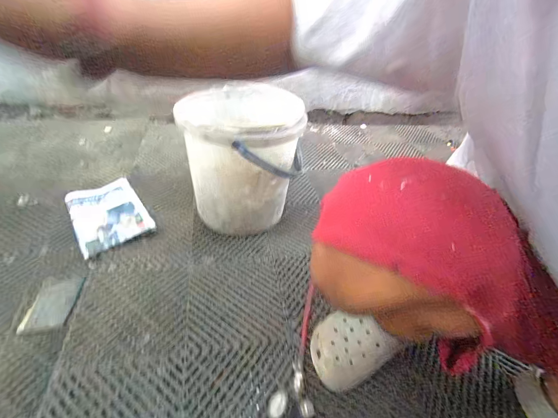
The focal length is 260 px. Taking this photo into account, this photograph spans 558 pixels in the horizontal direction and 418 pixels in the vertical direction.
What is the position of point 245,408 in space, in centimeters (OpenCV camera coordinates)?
(-5.7, 33.7, 43.8)

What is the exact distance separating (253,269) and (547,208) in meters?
0.547

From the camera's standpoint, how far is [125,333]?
48.7 centimetres

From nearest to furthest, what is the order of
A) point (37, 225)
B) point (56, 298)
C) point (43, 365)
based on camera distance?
1. point (43, 365)
2. point (56, 298)
3. point (37, 225)

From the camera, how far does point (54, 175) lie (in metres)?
0.887

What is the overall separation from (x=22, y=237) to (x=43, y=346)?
0.336m

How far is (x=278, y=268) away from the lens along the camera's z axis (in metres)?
0.662

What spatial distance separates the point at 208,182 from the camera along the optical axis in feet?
1.982

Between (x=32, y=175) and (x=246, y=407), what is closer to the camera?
(x=246, y=407)

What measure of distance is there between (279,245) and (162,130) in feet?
2.361

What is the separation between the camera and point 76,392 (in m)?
0.412

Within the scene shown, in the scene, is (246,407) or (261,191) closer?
(246,407)

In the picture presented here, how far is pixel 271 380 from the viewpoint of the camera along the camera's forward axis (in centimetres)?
47.3

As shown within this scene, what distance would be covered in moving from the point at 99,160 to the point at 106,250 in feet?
1.686

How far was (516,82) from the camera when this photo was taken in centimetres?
17.3

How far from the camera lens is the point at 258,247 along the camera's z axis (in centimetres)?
70.7

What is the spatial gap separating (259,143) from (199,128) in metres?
0.120

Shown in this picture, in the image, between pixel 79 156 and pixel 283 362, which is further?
pixel 79 156

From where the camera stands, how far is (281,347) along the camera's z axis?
515 mm

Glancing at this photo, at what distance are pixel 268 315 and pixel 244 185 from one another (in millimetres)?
296

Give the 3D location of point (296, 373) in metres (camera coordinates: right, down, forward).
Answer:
(0.031, 0.297, 0.467)

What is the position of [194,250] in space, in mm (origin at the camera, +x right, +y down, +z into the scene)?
(-222, 110, 680)

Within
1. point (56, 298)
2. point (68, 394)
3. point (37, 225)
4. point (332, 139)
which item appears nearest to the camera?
point (68, 394)
